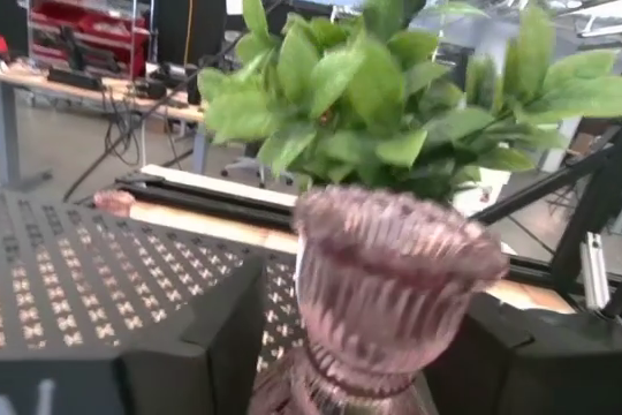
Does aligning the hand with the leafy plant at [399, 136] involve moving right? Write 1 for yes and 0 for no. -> 1
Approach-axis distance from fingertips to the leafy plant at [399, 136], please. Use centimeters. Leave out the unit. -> 1.1
